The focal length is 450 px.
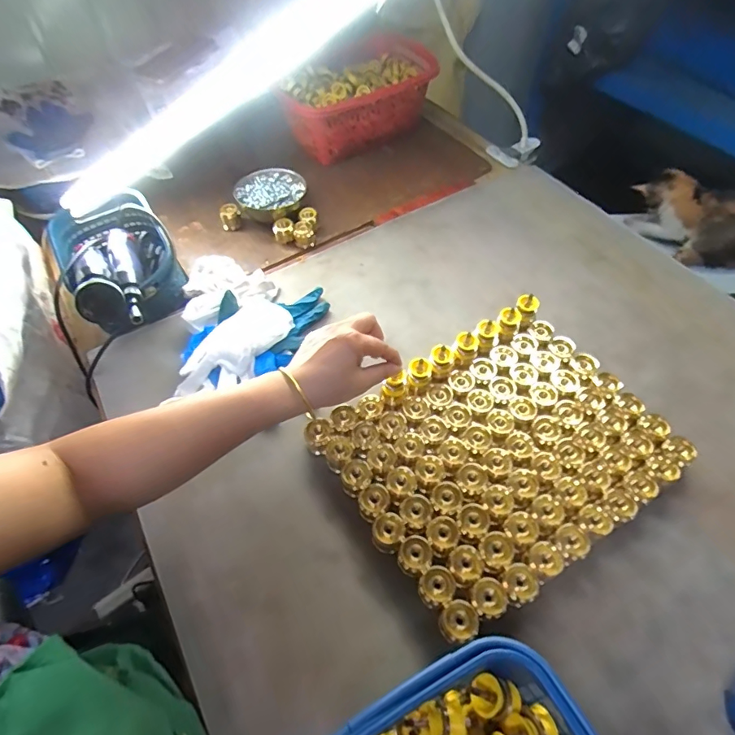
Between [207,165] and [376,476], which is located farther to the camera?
[207,165]

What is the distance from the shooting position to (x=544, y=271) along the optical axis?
2.057 ft

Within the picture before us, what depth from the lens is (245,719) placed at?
366 mm

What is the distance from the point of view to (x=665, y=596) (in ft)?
1.33

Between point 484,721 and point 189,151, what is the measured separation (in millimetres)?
787

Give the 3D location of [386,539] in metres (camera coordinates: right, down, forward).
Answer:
(0.018, 0.159, 0.420)

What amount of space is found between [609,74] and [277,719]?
140.1 cm

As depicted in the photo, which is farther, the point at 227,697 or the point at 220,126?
the point at 220,126

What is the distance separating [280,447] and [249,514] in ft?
0.23

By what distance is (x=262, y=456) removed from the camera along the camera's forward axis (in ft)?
1.53

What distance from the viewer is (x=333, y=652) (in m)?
0.39

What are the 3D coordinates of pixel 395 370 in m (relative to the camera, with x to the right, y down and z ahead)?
(0.029, 0.003, 0.469)

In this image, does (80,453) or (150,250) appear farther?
(150,250)

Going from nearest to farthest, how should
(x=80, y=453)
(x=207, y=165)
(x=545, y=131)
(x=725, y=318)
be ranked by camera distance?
(x=80, y=453)
(x=725, y=318)
(x=207, y=165)
(x=545, y=131)

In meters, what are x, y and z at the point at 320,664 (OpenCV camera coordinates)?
(-0.040, 0.253, 0.386)

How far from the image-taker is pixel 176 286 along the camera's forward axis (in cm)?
62.9

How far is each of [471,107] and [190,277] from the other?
0.93m

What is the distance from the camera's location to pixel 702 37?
967 millimetres

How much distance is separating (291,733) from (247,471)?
22.0cm

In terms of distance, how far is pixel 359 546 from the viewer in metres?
0.44

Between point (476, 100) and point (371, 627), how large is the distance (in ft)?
4.00

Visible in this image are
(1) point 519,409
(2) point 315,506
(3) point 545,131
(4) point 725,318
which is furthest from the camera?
(3) point 545,131

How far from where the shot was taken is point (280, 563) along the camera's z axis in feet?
1.38
